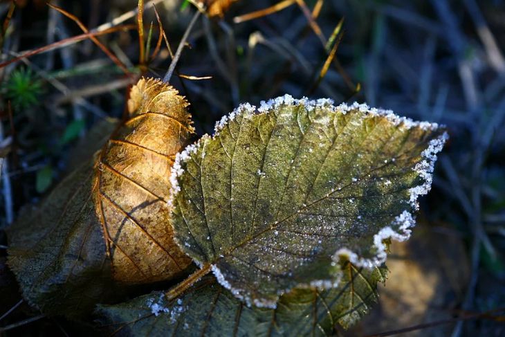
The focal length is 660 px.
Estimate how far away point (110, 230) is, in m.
0.141
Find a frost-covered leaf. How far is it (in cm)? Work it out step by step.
Location: (244, 318)
Endpoints: (103, 322), (375, 299)
Size in pixels = √((375 − 103)² + (322 − 299)²) = 273 px
True size ≈ 5.7 cm
Depth = focal length × true size / size in pixels = 660 × 5.7 / 273 = 13.8 cm
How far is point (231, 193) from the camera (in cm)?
14.1
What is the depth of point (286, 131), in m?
0.143
